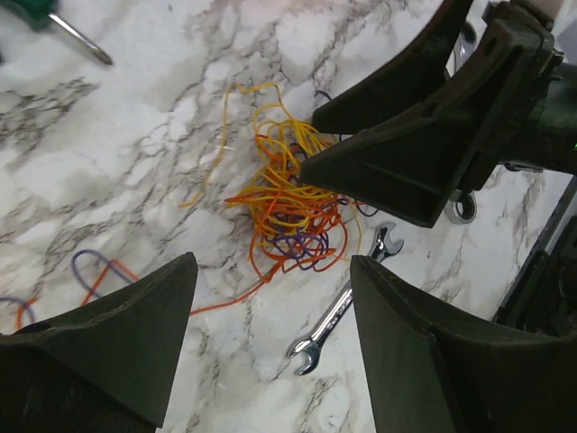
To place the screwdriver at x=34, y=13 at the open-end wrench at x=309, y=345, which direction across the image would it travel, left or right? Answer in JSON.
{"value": "right"}
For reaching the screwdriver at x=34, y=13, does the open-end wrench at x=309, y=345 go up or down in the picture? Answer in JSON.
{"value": "up"}
